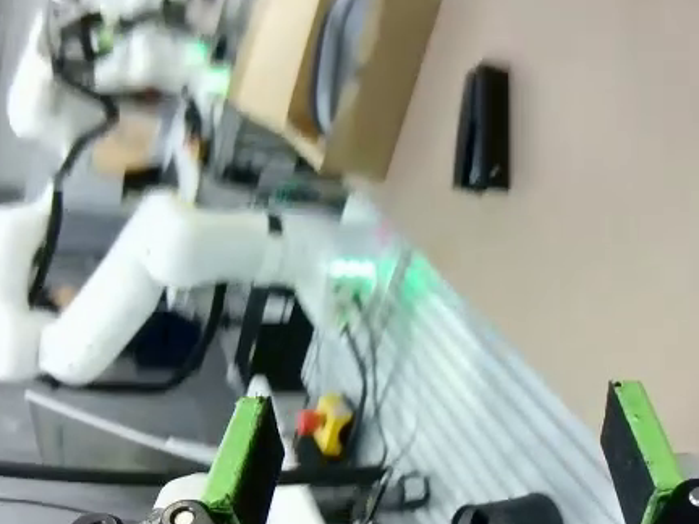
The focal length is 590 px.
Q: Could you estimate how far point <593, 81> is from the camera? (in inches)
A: 16.6 in
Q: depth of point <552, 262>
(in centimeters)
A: 45.2 cm
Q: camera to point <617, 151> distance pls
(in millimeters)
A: 398 mm
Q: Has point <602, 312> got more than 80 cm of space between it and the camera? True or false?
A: false
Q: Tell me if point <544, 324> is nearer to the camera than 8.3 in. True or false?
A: false
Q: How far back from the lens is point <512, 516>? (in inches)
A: 22.1 in
